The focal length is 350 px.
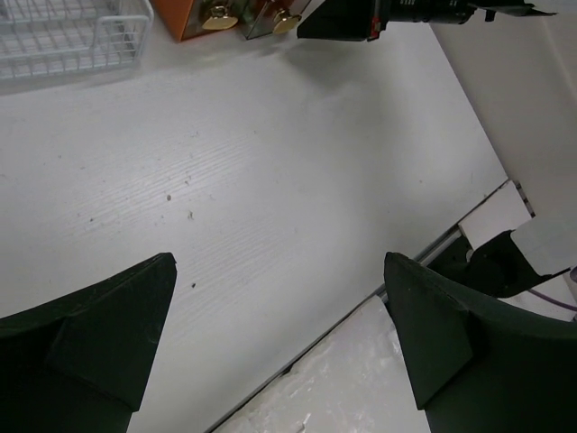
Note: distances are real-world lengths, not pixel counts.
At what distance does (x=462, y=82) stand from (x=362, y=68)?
24.2cm

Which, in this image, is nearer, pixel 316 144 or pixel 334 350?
pixel 334 350

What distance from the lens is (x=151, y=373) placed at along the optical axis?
307 mm

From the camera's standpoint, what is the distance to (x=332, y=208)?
1.440 ft

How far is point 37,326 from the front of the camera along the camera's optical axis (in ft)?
0.25

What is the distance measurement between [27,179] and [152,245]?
4.55 inches

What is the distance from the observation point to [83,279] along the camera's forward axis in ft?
0.98

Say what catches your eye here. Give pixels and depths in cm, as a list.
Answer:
- bare desk (271, 162): 41.2 cm
- metal strip (424, 253): 50.2 cm

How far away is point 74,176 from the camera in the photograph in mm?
312

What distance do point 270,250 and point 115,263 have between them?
6.00 inches

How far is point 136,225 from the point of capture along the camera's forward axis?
328 millimetres

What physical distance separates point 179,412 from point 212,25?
1.268 feet

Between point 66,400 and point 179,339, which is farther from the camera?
point 179,339

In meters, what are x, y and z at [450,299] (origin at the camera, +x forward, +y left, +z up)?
(0.091, -0.042, -0.020)

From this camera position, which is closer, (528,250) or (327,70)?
(528,250)

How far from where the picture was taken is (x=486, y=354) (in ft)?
0.24

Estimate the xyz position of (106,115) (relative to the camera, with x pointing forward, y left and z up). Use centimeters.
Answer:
(33.7, 17.7, 10.2)

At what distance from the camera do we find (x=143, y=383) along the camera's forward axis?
12.1cm
